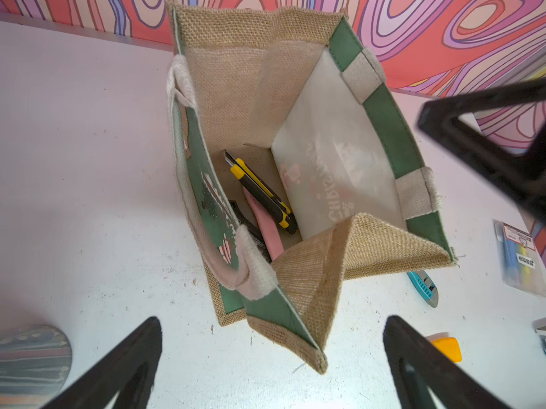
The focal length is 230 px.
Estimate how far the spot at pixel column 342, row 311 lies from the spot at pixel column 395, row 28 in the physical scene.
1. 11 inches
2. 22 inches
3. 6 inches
2. 22 inches

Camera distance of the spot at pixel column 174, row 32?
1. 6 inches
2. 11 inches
1. 6 inches

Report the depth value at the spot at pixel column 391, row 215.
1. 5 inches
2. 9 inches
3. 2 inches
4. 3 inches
2. 9 inches

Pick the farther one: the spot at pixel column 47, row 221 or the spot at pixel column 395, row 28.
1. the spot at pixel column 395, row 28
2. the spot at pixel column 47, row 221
1. the spot at pixel column 395, row 28

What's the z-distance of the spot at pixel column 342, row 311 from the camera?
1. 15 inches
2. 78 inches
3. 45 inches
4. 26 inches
1. 15 inches

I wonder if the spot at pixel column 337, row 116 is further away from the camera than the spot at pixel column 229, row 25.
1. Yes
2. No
1. Yes

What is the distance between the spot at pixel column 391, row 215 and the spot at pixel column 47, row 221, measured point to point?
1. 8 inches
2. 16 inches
2. 16 inches

